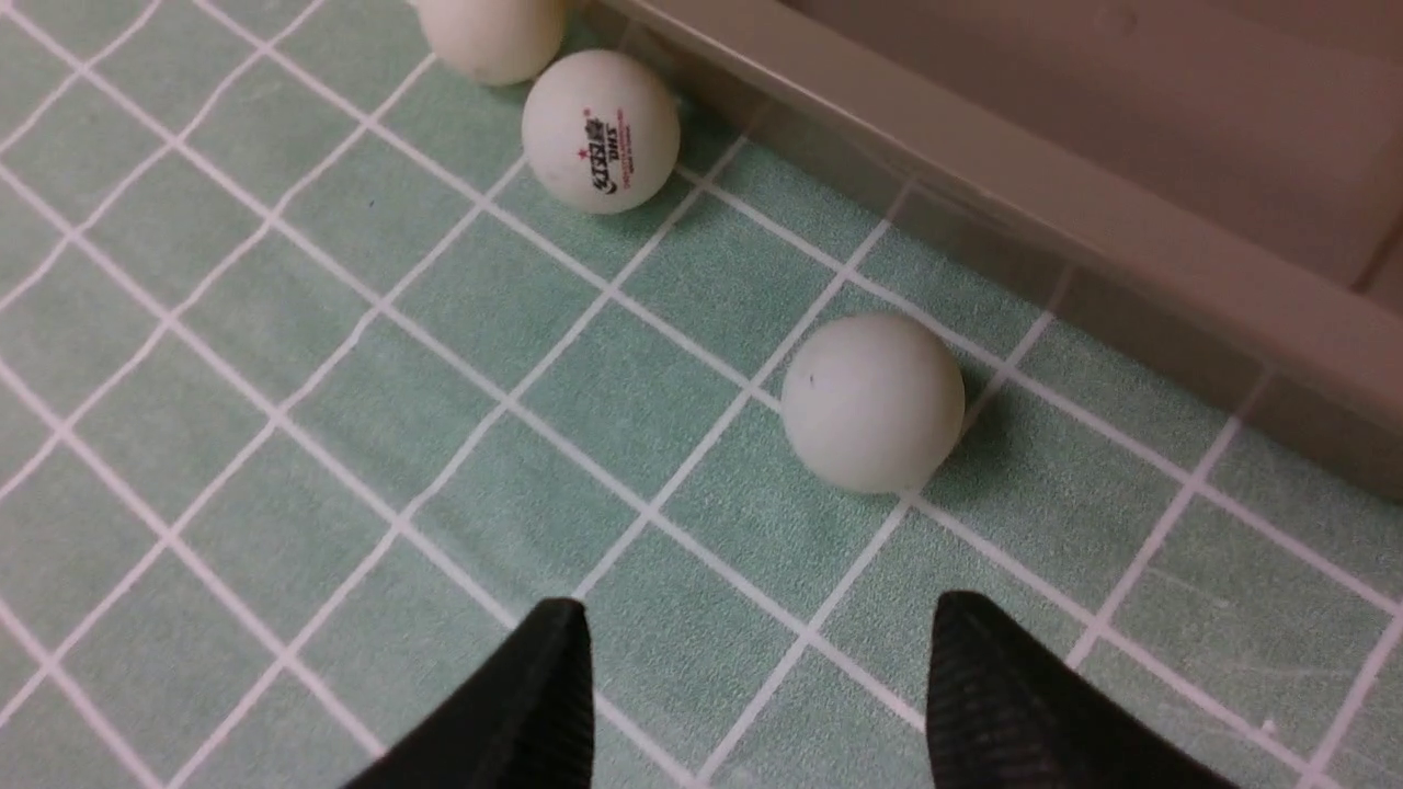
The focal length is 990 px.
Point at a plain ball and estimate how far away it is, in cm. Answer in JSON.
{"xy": [873, 401], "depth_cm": 20.4}
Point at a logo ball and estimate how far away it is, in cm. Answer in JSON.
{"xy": [599, 129], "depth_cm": 23.9}
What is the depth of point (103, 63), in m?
0.320
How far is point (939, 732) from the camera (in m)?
0.110
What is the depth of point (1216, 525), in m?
0.221
